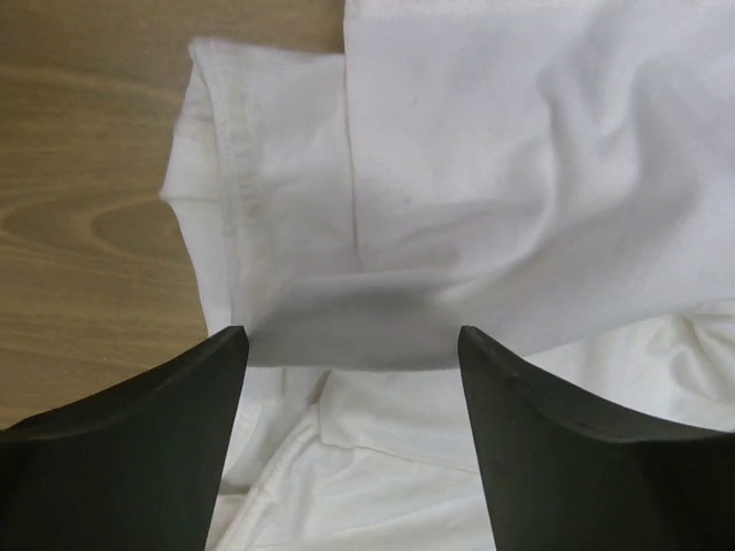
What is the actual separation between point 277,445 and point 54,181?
0.144 m

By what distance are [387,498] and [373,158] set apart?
0.162m

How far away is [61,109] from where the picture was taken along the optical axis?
0.163 meters

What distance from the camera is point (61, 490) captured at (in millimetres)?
62

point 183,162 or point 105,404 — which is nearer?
point 105,404

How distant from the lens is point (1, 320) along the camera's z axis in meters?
0.193

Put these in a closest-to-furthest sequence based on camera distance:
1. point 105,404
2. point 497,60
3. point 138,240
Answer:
point 105,404, point 497,60, point 138,240

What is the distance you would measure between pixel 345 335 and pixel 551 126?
0.103 m

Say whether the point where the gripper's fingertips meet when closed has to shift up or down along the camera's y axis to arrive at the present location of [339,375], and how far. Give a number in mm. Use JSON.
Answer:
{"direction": "down", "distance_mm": 22}

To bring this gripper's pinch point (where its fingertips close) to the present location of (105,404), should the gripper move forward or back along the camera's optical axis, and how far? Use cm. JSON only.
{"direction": "back", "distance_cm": 6.5}

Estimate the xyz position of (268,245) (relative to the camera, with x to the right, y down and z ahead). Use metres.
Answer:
(-0.038, -0.013, 0.168)

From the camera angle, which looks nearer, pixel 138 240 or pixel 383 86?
pixel 383 86

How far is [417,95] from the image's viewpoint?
157mm

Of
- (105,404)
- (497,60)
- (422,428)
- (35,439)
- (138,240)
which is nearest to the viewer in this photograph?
(35,439)

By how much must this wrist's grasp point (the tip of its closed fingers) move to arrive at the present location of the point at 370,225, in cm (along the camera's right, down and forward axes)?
(0.6, -3.9, 1.7)

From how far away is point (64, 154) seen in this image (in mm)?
169

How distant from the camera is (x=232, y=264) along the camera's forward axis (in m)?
0.171

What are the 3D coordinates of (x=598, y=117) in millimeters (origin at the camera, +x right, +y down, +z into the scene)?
(80, -57, 155)

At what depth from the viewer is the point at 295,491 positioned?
8.37 inches

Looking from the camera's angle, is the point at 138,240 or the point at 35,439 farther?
the point at 138,240

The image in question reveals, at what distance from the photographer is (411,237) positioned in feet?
0.540

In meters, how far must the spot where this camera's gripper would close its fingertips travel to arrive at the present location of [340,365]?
0.019

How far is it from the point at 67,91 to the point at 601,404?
0.194 meters

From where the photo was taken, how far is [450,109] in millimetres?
157

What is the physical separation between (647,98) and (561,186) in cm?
4.2

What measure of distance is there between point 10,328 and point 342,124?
0.558 feet

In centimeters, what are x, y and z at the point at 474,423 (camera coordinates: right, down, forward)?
(3.0, 4.1, 13.1)
